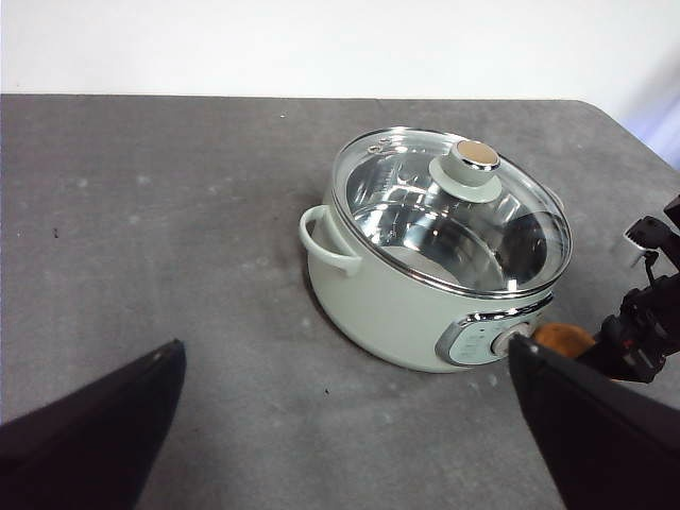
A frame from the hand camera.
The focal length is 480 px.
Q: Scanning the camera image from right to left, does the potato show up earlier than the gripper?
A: Yes
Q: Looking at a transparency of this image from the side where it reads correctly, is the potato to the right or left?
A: Right
